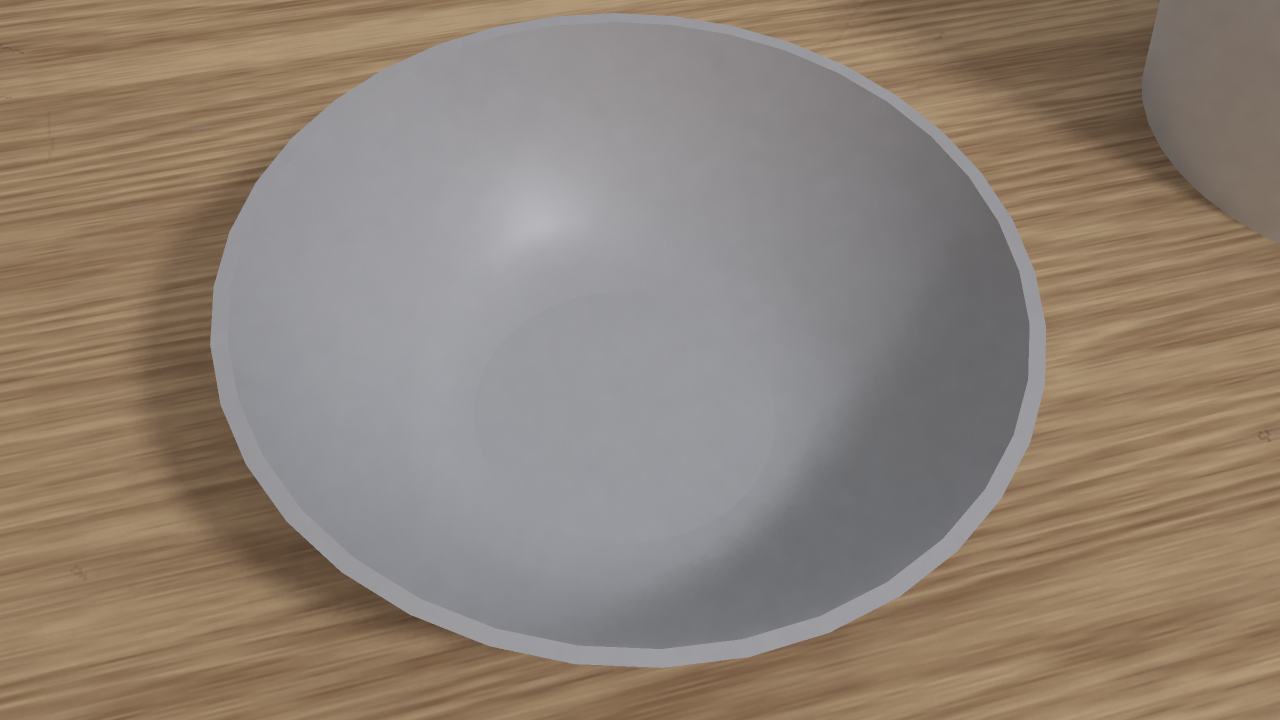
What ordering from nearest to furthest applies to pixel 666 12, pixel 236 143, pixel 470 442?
pixel 470 442, pixel 236 143, pixel 666 12

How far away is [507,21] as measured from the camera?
35.2 centimetres

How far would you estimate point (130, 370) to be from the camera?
27.8cm

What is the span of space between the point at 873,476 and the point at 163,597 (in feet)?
0.456

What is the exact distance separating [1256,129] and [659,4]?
157mm

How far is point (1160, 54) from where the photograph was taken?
0.326 meters

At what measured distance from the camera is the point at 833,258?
0.929ft

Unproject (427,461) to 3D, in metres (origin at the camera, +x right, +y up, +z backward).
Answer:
(-0.043, -0.020, -0.260)

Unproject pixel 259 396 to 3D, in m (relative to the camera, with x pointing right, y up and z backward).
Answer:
(-0.067, -0.006, -0.228)

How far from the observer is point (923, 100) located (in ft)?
1.117

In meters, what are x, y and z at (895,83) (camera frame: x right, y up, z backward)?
(0.068, 0.074, -0.344)

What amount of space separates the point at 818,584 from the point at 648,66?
124 millimetres

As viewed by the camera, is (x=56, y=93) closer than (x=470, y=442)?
No

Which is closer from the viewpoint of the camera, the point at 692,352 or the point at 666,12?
the point at 692,352

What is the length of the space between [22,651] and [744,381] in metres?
0.151

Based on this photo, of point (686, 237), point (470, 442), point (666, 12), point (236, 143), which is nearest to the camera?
point (470, 442)

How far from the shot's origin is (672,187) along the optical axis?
11.63 inches

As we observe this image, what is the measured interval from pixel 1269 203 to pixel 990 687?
14.5cm

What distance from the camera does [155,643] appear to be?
242 millimetres

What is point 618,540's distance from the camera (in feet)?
0.835

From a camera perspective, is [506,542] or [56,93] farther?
[56,93]

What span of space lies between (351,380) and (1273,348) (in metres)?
0.207

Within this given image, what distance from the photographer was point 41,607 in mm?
245
